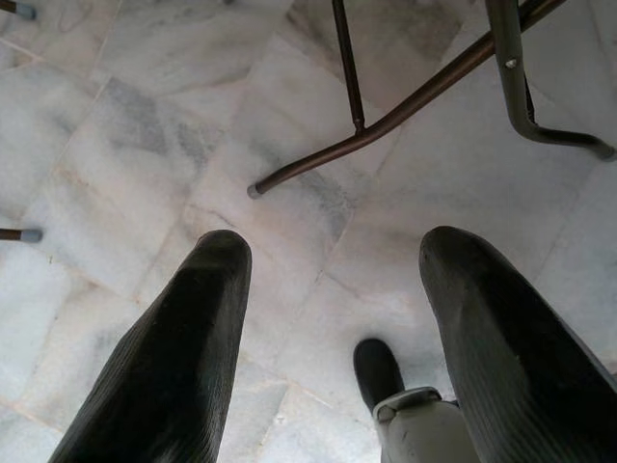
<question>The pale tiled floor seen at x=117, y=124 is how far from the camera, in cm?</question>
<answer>76.4 centimeters.</answer>
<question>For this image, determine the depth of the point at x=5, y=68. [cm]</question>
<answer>80.9 centimeters.</answer>
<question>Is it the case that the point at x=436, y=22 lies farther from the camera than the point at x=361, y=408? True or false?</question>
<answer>True.</answer>
